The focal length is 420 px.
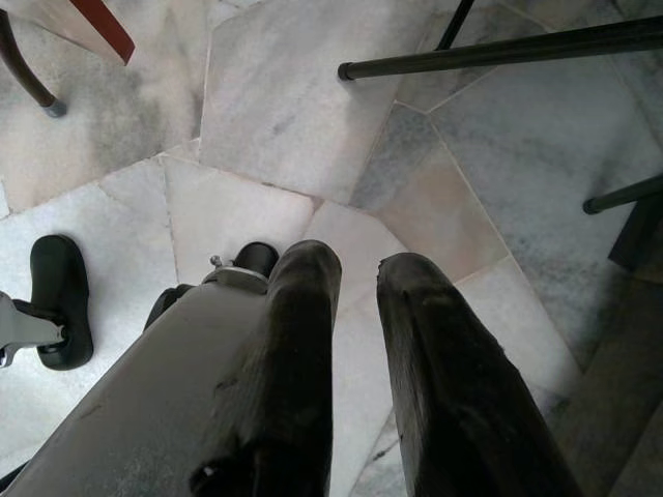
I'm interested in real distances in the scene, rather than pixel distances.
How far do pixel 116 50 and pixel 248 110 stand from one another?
0.306 metres

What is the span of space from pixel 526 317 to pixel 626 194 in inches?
9.16

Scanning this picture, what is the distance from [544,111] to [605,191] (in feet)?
0.536

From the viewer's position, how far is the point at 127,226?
624 mm

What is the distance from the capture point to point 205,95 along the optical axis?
0.620 meters

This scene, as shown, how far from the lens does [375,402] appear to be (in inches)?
26.11

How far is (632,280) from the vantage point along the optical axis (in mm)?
664

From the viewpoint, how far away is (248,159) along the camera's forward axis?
2.065 feet

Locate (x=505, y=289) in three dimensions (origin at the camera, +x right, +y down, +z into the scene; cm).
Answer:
(28.3, 7.3, 66.5)

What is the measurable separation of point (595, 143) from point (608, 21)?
190 millimetres

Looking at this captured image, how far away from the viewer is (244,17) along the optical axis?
2.028 feet

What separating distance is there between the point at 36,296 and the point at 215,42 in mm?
452

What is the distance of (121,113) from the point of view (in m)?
0.614

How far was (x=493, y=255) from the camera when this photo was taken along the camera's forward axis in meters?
0.661

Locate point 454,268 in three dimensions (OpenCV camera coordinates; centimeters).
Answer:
(19.9, 4.0, 65.8)

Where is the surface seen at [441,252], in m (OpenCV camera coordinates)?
(0.179, 0.013, 0.655)

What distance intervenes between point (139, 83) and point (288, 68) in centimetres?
22.0

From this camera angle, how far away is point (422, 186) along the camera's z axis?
0.647 m
